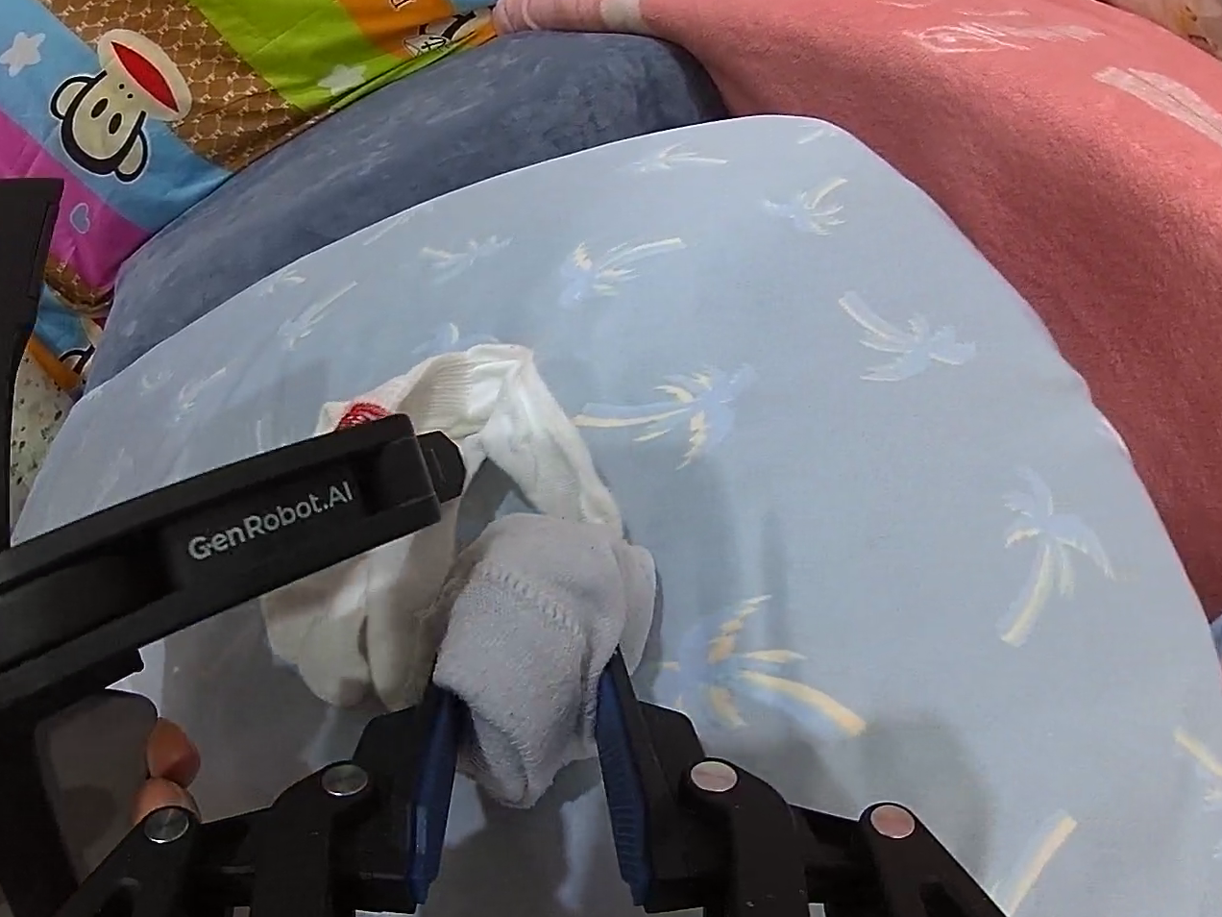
**Quick check: the grey sock wider than 0.6 inches?**
yep

**Okay, and how long is the grey sock?**
around 2.2 inches

